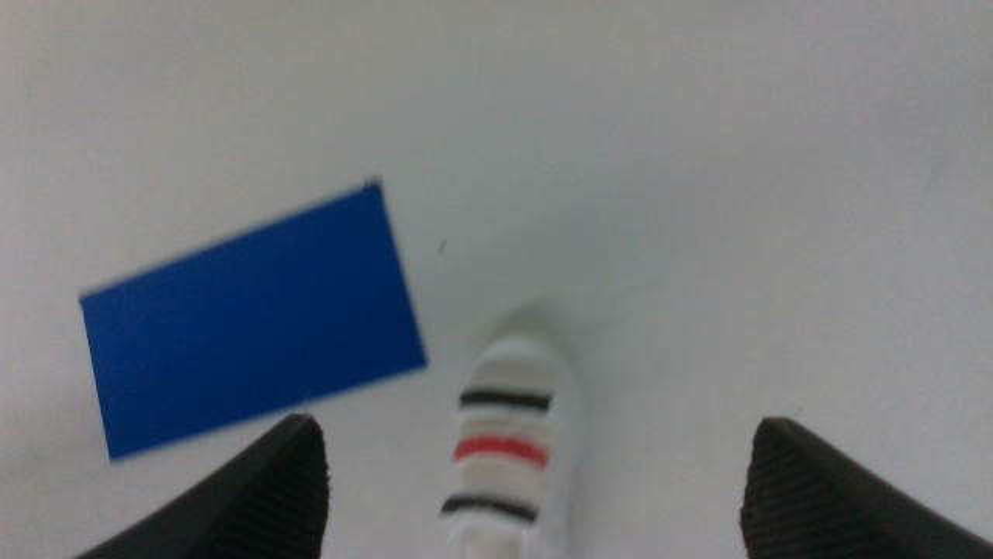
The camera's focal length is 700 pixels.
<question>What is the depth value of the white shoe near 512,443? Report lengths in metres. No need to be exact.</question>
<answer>0.28 m</answer>
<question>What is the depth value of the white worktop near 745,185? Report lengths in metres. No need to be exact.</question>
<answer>0.29 m</answer>
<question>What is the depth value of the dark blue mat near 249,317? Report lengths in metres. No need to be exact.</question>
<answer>0.37 m</answer>
